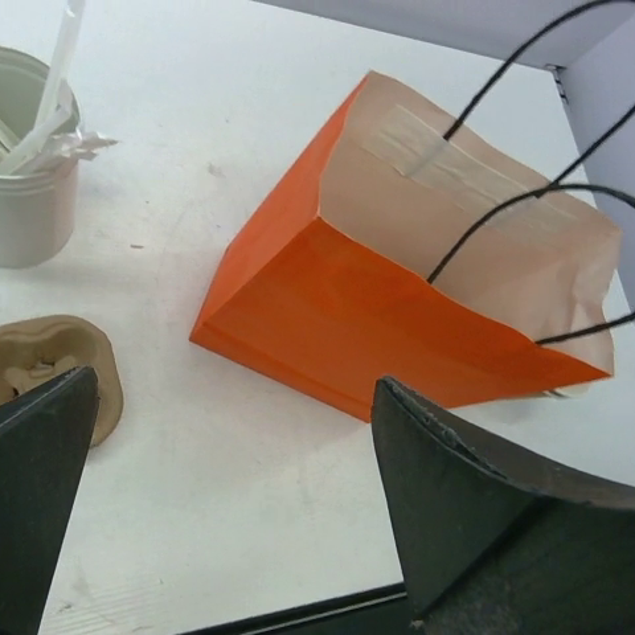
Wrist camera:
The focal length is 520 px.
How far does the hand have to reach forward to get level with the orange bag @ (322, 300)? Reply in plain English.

14.0 cm from the fingertips.

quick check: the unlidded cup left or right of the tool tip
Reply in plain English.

Hmm, left.

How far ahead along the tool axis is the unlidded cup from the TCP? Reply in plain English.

21.6 cm in the pointing direction.

